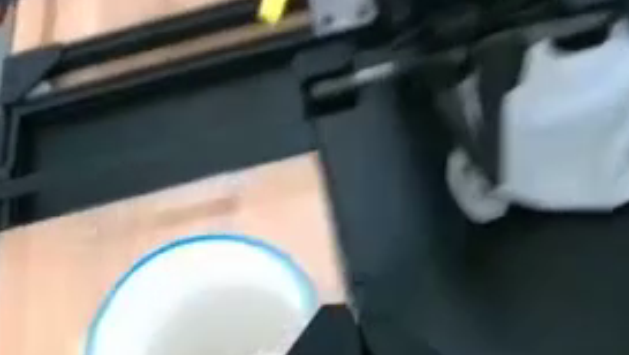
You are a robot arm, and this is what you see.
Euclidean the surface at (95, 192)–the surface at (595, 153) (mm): 389
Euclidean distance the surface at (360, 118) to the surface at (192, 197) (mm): 222
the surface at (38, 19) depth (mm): 755
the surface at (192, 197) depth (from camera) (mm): 420
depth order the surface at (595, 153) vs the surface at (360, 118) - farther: surface at (360, 118)
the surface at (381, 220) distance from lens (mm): 553
